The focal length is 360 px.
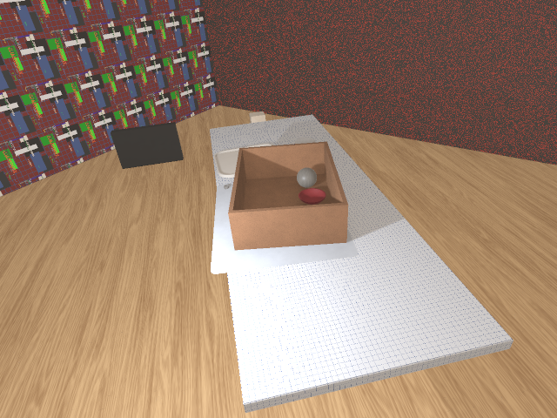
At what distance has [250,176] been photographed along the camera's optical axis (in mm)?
1291

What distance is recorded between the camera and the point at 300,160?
1262mm

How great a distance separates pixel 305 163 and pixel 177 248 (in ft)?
4.117

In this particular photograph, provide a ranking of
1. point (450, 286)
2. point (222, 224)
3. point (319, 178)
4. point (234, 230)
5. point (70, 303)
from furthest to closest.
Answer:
point (70, 303), point (319, 178), point (222, 224), point (234, 230), point (450, 286)

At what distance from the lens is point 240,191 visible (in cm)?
110.5

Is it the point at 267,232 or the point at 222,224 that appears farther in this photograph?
the point at 222,224

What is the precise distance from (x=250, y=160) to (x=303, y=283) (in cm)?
55.2

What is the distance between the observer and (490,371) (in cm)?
143.0

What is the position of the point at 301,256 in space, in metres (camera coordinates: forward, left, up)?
(0.934, -0.059, -0.122)

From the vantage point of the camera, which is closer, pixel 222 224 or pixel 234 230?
pixel 234 230

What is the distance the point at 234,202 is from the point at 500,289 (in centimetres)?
150.7

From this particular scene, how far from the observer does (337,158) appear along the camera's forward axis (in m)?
1.397

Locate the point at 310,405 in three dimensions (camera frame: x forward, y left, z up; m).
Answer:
(1.369, -0.120, -0.739)

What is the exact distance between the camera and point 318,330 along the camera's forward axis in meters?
0.740

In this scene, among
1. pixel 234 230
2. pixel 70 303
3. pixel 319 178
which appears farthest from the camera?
pixel 70 303

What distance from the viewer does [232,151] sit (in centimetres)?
151.4

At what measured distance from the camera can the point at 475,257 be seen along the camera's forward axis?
6.474 ft

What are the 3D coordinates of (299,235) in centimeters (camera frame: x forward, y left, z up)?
(95.1, -5.6, -6.9)

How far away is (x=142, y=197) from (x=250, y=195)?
72.73 inches

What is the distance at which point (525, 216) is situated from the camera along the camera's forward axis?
224.4cm

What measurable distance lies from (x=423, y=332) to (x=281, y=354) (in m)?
0.284

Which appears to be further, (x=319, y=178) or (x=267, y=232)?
(x=319, y=178)

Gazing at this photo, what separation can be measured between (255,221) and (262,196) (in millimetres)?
278
